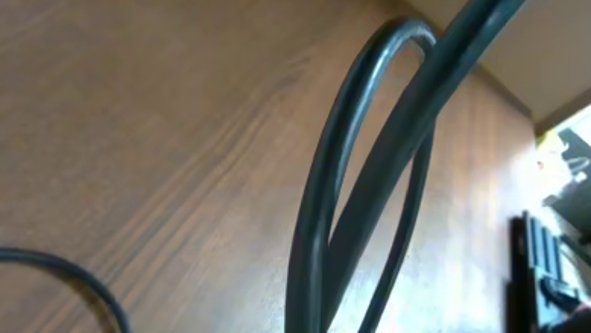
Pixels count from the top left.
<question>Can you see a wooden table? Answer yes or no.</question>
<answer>Yes.</answer>
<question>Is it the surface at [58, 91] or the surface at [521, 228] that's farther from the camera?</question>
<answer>Seen from the camera, of the surface at [58, 91] and the surface at [521, 228] the further one is the surface at [521, 228].</answer>
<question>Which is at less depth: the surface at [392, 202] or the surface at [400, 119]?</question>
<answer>In the depth comparison of the surface at [392, 202] and the surface at [400, 119], the closer one is the surface at [400, 119].</answer>
